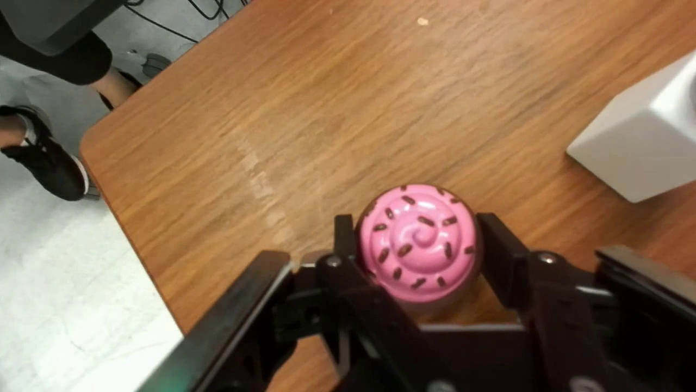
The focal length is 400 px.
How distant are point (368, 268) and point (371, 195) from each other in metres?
0.05

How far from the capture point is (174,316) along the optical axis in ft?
0.64

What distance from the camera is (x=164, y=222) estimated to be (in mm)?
202

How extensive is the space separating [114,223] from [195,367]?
3.396 ft

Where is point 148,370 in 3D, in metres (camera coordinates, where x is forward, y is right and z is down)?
(0.902, -0.453, 0.390)

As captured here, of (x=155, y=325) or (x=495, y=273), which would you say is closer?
(x=495, y=273)

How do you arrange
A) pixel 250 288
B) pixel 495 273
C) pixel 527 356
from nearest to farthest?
pixel 527 356
pixel 250 288
pixel 495 273

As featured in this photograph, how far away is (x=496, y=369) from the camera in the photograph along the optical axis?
0.279ft

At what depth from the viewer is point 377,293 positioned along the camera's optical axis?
3.99 inches

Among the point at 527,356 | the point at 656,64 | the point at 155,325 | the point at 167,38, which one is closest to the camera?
the point at 527,356

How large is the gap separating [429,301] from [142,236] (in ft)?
0.48

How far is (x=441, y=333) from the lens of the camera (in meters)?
0.10

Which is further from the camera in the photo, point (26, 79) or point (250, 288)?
point (26, 79)

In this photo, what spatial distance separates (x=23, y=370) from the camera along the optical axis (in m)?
0.94

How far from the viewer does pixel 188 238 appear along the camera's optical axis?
0.20m

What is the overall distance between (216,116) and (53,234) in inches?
40.67

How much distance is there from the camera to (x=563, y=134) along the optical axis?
182 millimetres

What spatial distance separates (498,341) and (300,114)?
5.69 inches

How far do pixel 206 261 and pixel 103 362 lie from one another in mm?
943

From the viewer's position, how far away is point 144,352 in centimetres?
91.0

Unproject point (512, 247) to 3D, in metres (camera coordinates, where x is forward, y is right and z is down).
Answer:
(0.137, 0.056, 0.017)

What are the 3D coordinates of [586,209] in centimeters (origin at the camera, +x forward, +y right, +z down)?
(17.5, 10.4, 0.5)

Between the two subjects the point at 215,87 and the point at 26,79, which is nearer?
the point at 215,87
